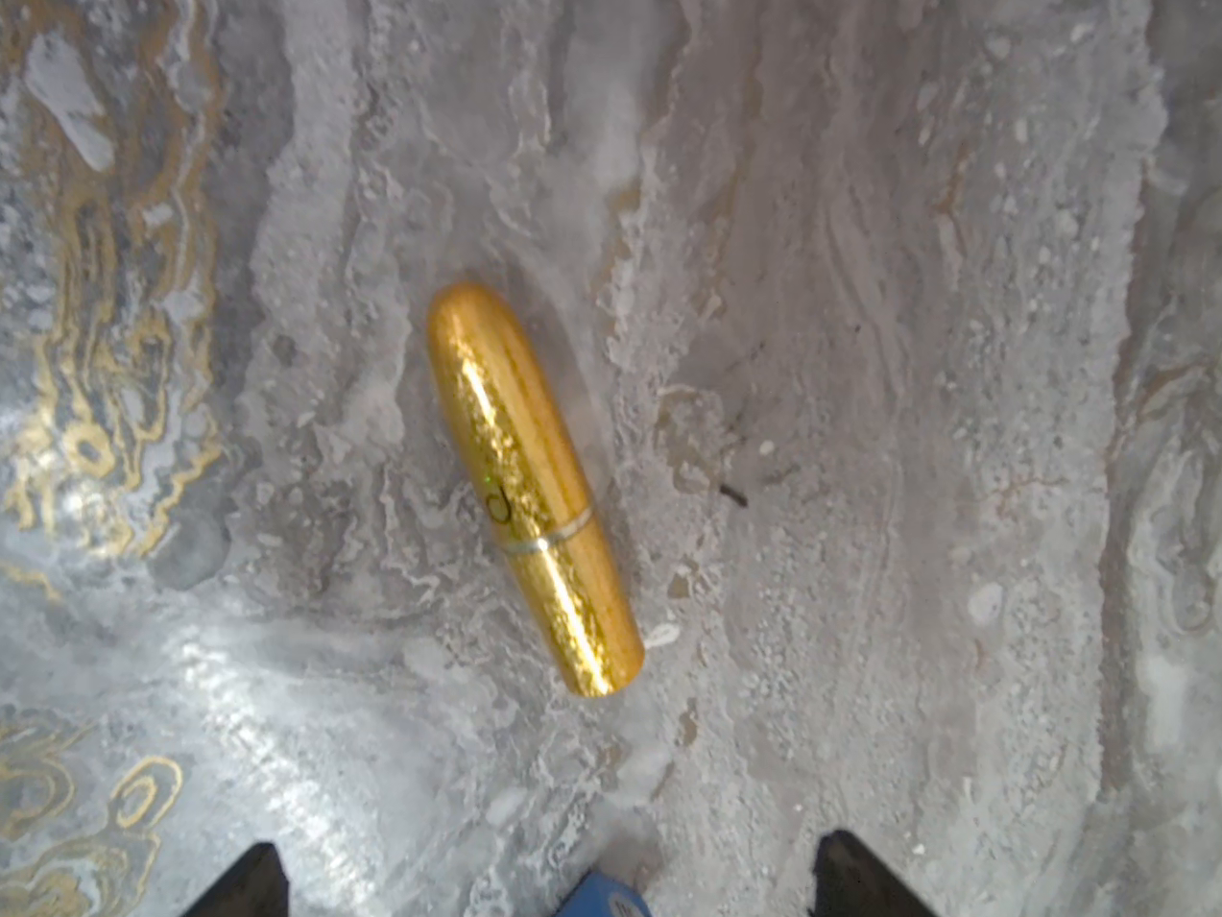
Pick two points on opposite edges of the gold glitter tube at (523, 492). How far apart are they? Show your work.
Real size ≈ 1.7 cm
Opposite edges: (484, 508), (581, 469)
Size in pixels = √((581 − 484)² + (508 − 469)²) = 105 px
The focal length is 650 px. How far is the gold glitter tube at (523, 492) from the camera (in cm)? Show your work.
Distance = focal length × real size / size in pixels = 650 × 1.7 / 105 = 10.5 cm
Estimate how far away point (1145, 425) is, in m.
0.153
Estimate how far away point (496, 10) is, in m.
0.101
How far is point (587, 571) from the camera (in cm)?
11.1
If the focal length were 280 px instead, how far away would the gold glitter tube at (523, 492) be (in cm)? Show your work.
Distance = focal length × real size / size in pixels = 280 × 1.7 / 105 = 4.5 cm
